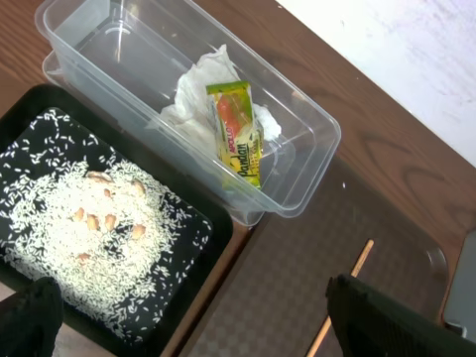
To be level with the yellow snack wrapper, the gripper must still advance 31.0 cm.
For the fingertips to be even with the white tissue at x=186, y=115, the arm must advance 32.7 cm.
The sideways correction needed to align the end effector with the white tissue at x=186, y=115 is 0.8 cm left.
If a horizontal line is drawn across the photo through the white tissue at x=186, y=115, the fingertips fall below it.
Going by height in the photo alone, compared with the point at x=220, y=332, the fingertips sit higher.
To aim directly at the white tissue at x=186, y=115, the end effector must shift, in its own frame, down.
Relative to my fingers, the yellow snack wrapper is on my right.
